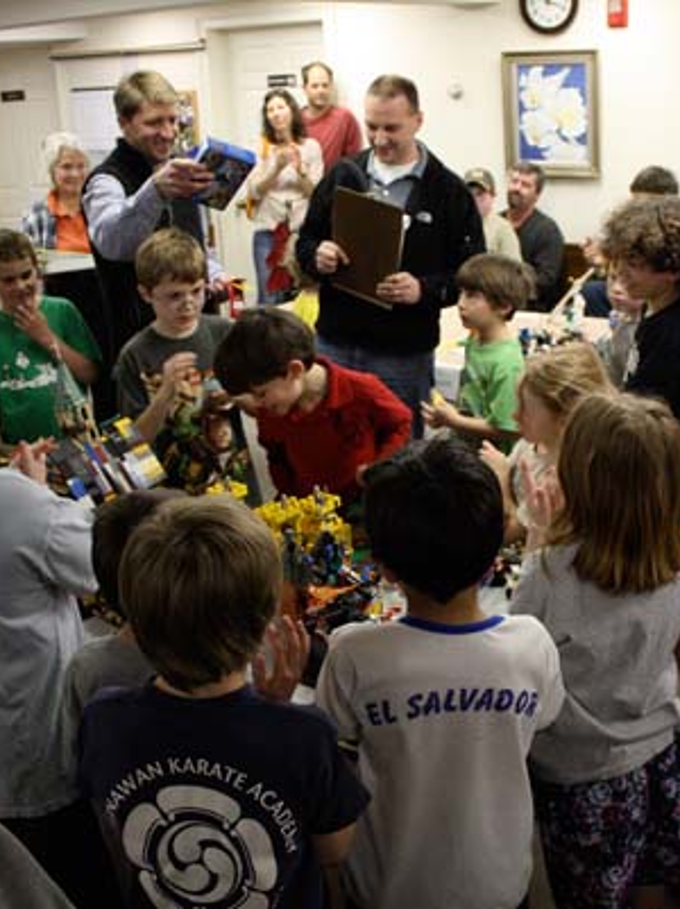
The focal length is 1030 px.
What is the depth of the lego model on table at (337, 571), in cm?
202.3
